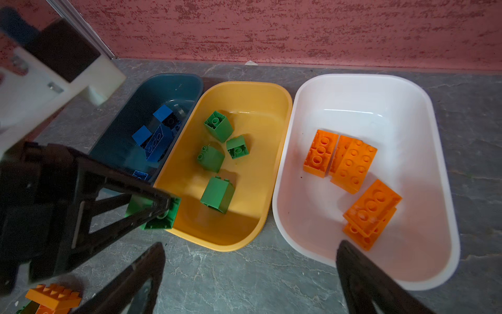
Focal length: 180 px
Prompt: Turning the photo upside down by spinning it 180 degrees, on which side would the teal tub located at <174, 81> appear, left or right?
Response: right

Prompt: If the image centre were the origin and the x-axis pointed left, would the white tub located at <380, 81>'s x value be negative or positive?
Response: negative

